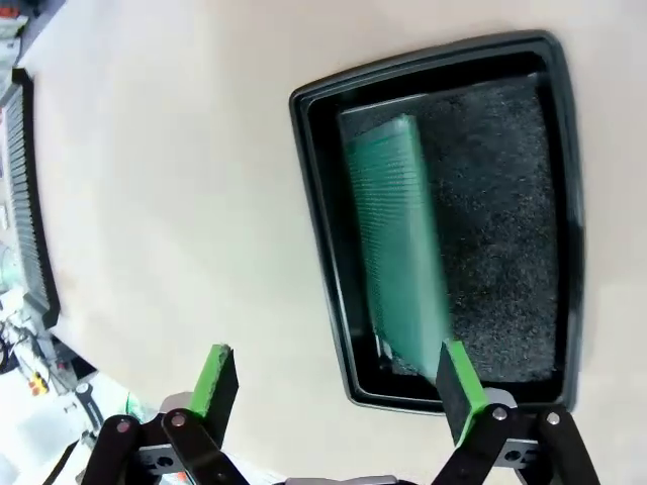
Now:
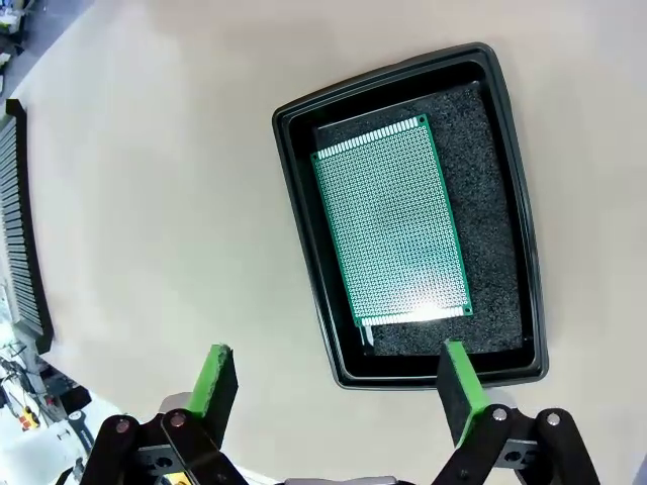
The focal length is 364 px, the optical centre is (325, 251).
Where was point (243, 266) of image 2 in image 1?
[252, 261]
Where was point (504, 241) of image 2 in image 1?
[549, 267]
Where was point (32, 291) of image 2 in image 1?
[39, 265]
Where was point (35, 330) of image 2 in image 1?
[42, 305]
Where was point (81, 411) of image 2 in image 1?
[88, 384]
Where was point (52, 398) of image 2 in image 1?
[62, 363]
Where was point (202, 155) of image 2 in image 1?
[211, 135]
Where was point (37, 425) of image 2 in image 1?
[47, 391]
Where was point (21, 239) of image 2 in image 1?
[28, 211]
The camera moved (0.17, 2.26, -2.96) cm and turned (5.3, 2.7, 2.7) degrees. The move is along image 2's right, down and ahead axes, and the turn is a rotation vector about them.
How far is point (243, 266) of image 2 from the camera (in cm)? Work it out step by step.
Match in image 1: (252, 261)
Lens distortion: small
Without the rotation = (252, 261) rotated by (-5.3, -2.7, -2.7) degrees = (235, 299)
Disparity in y = 299 - 266 = 33 px
Pixels from centre = 299 - 251 = 48 px
Depth = (focal length · move down - pixels from centre · move ahead) / disparity = (364 · 2.26 - 48 · (-2.96)) / 33 = (822.64 - (-142.08)) / 33 = 964.72 / 33 = 29.2 cm
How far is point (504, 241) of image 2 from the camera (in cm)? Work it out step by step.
Match in image 1: (549, 267)
Lens distortion: too large to triangulate
Depth by eye ≈ 18.8 cm
